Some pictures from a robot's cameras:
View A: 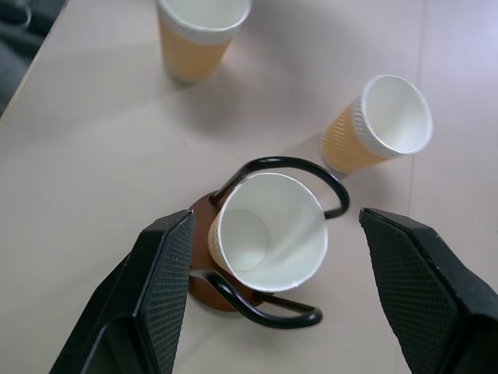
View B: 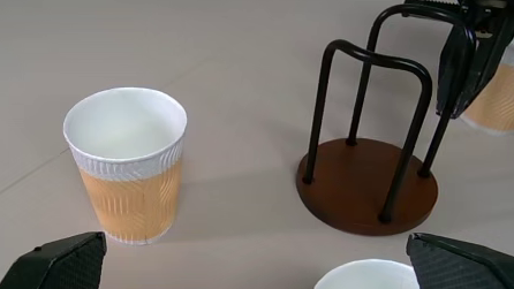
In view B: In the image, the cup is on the left.
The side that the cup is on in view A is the right.
